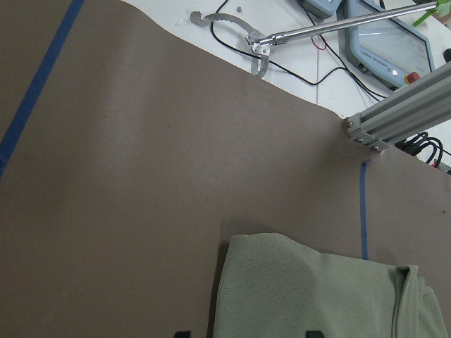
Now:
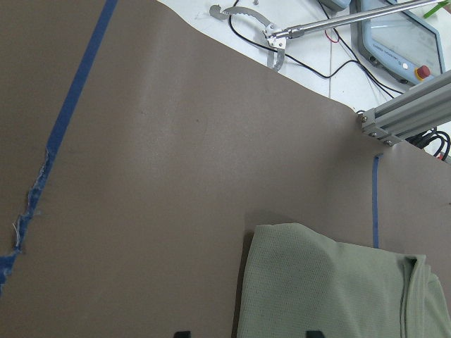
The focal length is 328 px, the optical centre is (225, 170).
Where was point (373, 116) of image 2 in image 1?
[358, 121]
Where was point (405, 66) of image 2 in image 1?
[395, 73]
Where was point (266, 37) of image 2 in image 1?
[249, 44]
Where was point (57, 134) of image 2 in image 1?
[10, 139]
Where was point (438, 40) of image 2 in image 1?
[428, 47]
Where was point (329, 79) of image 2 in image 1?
[316, 86]
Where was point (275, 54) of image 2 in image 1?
[259, 61]
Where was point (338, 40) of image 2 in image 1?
[325, 47]
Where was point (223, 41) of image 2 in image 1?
[203, 47]
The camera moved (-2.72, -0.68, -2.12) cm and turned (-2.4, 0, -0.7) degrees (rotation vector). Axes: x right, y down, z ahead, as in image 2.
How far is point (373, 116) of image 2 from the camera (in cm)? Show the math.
In image 1: (358, 121)
Lens distortion: small
Corrected for the turn = (358, 121) rotated by (2.4, 0, 0.7) degrees = (360, 109)
Disparity in x = 360 - 373 = -13 px
Pixels from centre = 360 - 225 = 135 px
Depth = (focal length * move right - pixels from centre * move ahead) / disparity = (328 * (-2.72) - 135 * (-2.12)) / (-13) = (-892.16 - (-286.2)) / (-13) = -605.96 / (-13) = 46.6 cm
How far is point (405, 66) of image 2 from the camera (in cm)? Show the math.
In image 1: (395, 73)
Lens distortion: small
Corrected for the turn = (395, 73) rotated by (2.4, 0, 0.7) degrees = (399, 60)
Disparity in x = 399 - 405 = -6 px, too small to triangulate
Estimated depth: about 75.6 cm
